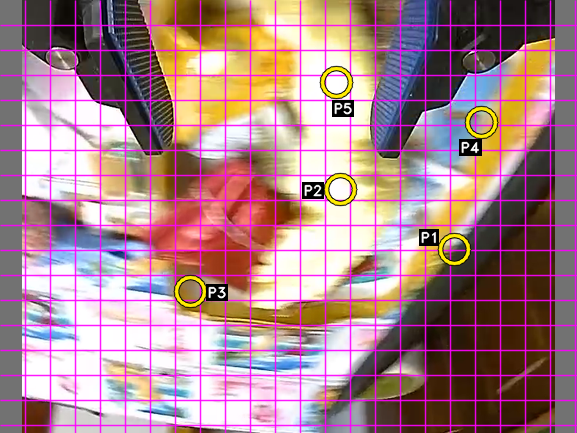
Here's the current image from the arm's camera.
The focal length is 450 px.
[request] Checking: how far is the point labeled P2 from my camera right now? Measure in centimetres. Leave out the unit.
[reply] 21.9
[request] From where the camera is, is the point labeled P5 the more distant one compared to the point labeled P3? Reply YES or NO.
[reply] NO
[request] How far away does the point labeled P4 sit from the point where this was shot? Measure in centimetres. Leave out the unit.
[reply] 23.5
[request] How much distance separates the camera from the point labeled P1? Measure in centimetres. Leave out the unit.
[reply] 36.2
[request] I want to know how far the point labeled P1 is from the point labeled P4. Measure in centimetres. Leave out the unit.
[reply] 15.4
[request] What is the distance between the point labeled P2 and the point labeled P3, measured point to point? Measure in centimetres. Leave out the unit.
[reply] 19.0
